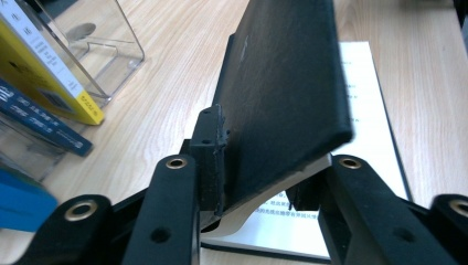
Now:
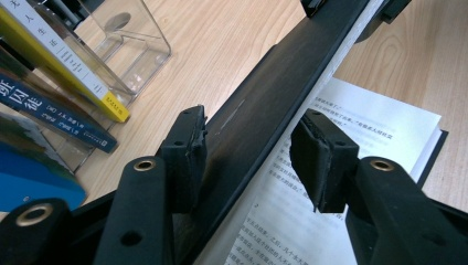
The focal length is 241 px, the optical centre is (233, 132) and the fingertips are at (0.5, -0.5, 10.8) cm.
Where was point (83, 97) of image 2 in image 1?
[50, 98]
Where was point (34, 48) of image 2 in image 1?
[2, 36]
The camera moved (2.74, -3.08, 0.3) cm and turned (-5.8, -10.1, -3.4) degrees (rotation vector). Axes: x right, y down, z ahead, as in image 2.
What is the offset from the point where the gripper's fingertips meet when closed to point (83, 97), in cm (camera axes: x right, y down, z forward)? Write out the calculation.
Same point in image 1: (50, 98)
Lens distortion: small
Corrected for the turn = (50, 98) rotated by (5.8, 10.1, 3.4) degrees = (109, 69)
Parallax in y = 69 - 97 = -28 px
Pixels from centre = 69 - 132 = -63 px
Depth = (focal length * move down - pixels from centre * move ahead) / parallax = (241 * (-3.08) - (-63) * 0.3) / (-28) = (-742.28 - (-18.9)) / (-28) = -723.38 / (-28) = 25.8 cm
Right of the camera: about -16.3 cm
Down from the camera: about -3.8 cm
From the fingertips = (right, down, depth) - fingertips = (-16.3, -3.8, 25.8) - (0.5, -0.5, 10.8) = (-16.8, -3.3, 15.0) cm
Between the fingers? no
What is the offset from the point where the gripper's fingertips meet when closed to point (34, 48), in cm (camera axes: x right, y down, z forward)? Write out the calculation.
Same point in image 1: (2, 36)
Lens distortion: small
Corrected for the turn = (2, 36) rotated by (5.8, 10.1, 3.4) degrees = (70, 10)
Parallax in y = 10 - 48 = -38 px
Pixels from centre = 10 - 132 = -122 px
Depth = (focal length * move down - pixels from centre * move ahead) / parallax = (241 * (-3.08) - (-122) * 0.3) / (-38) = (-742.28 - (-36.6)) / (-38) = -705.68 / (-38) = 18.6 cm
Right of the camera: about -15.6 cm
Down from the camera: about -6.6 cm
From the fingertips = (right, down, depth) - fingertips = (-15.6, -6.6, 18.6) - (0.5, -0.5, 10.8) = (-16.1, -6.1, 7.8) cm
Between the fingers? no
